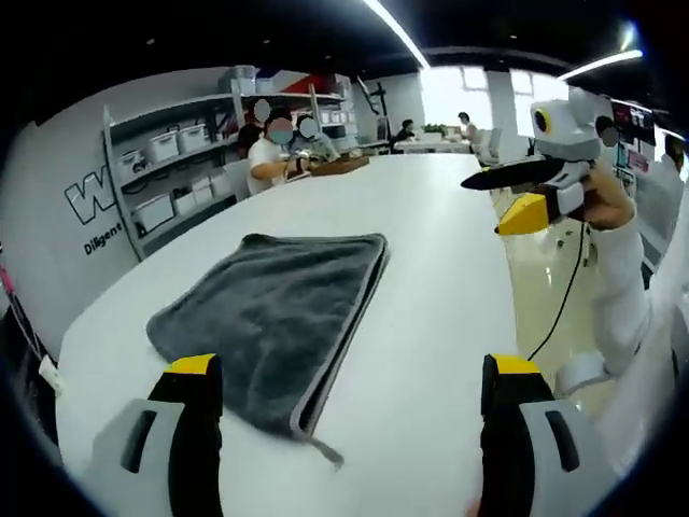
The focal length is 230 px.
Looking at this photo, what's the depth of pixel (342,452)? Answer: 13.2 centimetres
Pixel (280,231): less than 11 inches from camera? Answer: nope
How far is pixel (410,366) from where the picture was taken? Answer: 20.1 centimetres
